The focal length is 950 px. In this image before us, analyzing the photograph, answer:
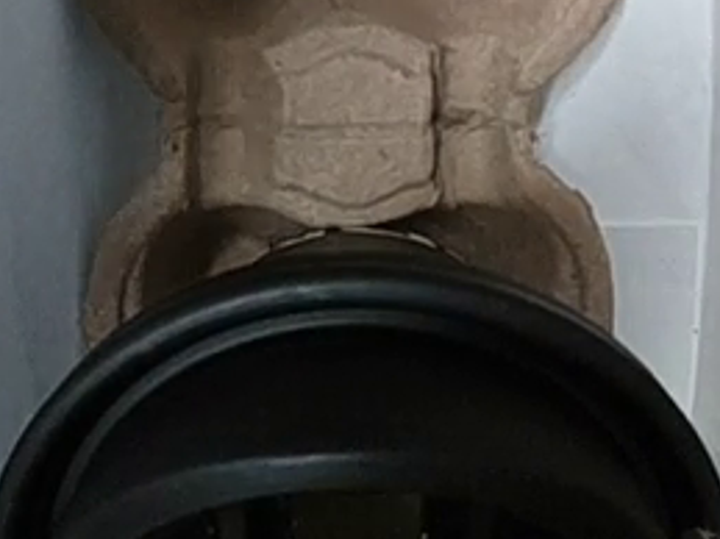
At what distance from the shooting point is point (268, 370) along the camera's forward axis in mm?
88

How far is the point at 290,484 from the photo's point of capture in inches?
3.03

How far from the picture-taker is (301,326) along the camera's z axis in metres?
0.092

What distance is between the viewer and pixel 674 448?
0.314 feet

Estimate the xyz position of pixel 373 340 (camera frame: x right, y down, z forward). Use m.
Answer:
(0.001, 0.007, 0.092)

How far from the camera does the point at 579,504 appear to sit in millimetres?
80

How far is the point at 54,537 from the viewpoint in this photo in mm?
84

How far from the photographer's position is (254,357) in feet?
0.296

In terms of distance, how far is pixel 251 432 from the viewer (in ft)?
0.265

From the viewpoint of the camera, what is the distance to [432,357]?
3.54 inches
